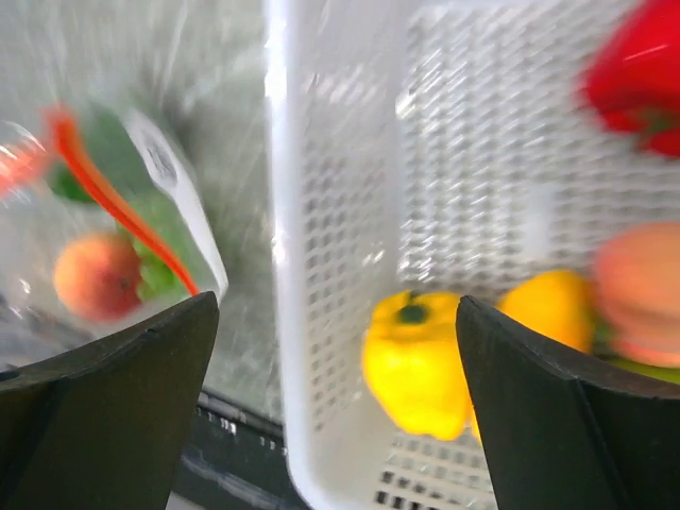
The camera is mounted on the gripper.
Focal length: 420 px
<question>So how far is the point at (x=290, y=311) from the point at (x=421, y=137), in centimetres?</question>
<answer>Around 14.6 cm</answer>
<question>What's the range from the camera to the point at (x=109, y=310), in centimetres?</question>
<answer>Around 34.9 cm</answer>
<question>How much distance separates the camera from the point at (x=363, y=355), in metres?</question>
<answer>Around 0.265 m</answer>
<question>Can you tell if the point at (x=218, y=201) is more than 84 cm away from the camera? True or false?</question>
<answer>False</answer>
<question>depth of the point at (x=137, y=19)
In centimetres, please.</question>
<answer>Around 34.4 cm</answer>
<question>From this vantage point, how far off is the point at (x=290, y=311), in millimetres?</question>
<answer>Around 225 mm</answer>
